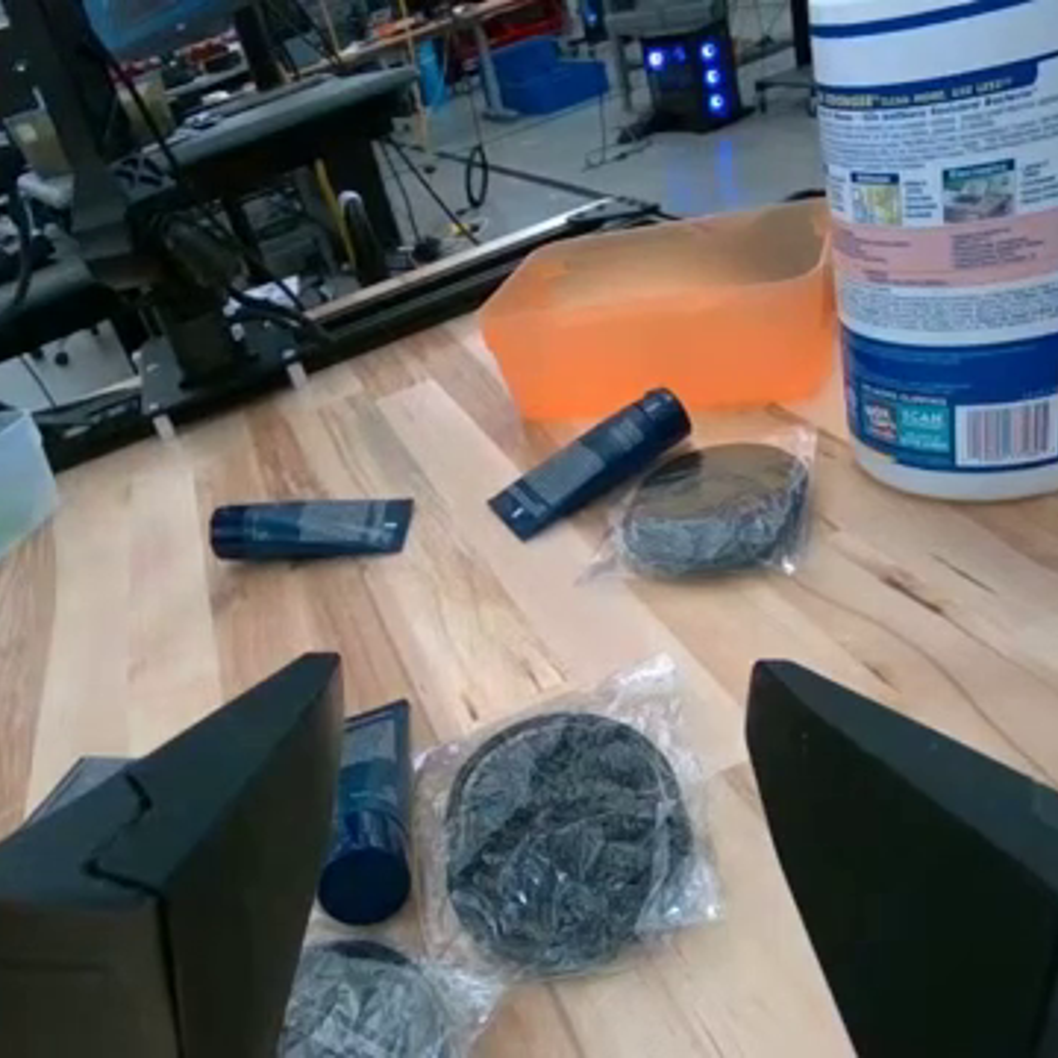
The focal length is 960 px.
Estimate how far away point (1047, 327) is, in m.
0.33
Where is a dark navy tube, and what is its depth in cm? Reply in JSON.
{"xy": [648, 424], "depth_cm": 46.4}
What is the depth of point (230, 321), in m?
0.76
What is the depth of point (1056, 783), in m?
0.27
